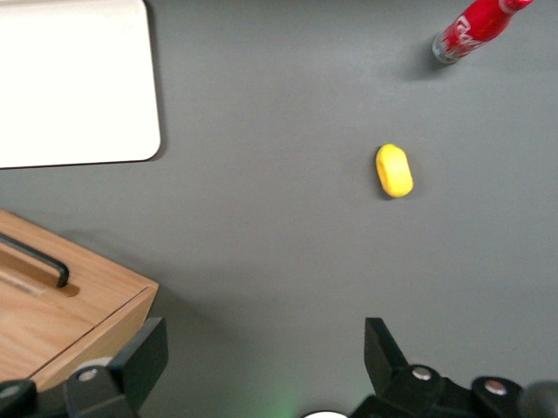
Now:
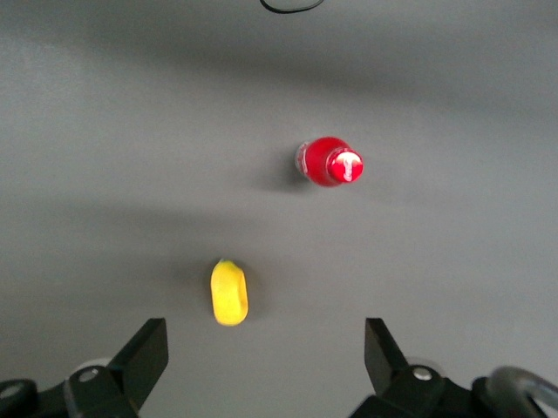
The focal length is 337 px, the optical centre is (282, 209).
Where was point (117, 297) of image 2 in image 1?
[300, 190]
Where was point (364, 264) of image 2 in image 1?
[507, 132]
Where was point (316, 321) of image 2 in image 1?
[469, 191]
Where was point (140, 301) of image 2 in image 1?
[319, 191]
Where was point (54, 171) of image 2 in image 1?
[243, 94]
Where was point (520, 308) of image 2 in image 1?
out of view
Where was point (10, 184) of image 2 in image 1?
[213, 110]
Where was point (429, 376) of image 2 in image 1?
on the gripper
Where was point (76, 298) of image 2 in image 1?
[269, 195]
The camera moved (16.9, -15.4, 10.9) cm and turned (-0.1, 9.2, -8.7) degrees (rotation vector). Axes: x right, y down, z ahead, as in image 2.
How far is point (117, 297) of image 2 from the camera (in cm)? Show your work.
Match in image 1: (300, 190)
Lens distortion: small
Without the rotation = (300, 190) rotated by (0.1, -9.2, 8.7) degrees = (249, 188)
Parallax in x = 249 - 117 = 132 px
Pixels from centre = 249 - 282 = -33 px
Depth = (focal length · move right - pixels from centre · move ahead) / parallax = (337 · 16.9 - (-33) · 10.9) / 132 = (5695.3 - (-359.7)) / 132 = 6055 / 132 = 45.9 cm
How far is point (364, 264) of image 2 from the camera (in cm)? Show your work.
Match in image 1: (507, 132)
Lens distortion: small
Without the rotation = (507, 132) rotated by (0.1, -9.2, 8.7) degrees = (444, 166)
Parallax in y = 166 - 264 = -98 px
Pixels from centre = 166 - 209 = -43 px
Depth = (focal length · move down - pixels from centre · move ahead) / parallax = (337 · (-15.4) - (-43) · 10.9) / (-98) = (-5189.8 - (-468.7)) / (-98) = -4721.1 / (-98) = 48.2 cm
